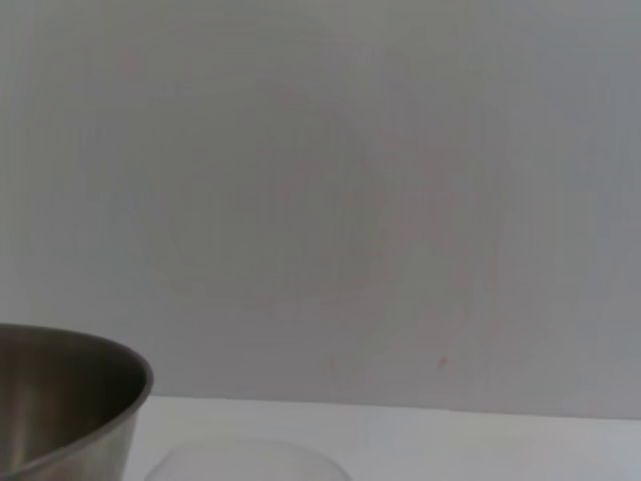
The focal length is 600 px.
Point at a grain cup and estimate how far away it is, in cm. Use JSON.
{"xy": [249, 462], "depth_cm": 38.5}
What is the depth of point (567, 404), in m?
0.483
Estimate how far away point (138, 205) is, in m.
0.459
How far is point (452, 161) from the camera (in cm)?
44.6
